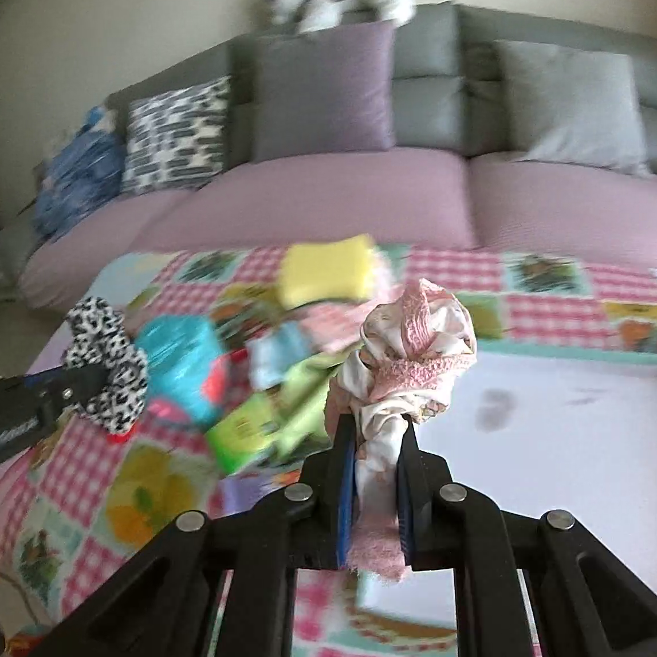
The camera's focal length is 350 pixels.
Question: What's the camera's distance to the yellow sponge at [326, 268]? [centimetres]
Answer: Roughly 34.9 cm

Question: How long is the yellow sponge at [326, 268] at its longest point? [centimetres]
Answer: Roughly 10.6 cm

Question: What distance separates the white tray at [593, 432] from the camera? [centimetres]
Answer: Roughly 24.2 cm

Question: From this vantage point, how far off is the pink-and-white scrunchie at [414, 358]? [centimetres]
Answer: Roughly 11.8 cm

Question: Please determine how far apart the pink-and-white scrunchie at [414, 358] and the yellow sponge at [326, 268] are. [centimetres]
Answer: Roughly 24.9 cm

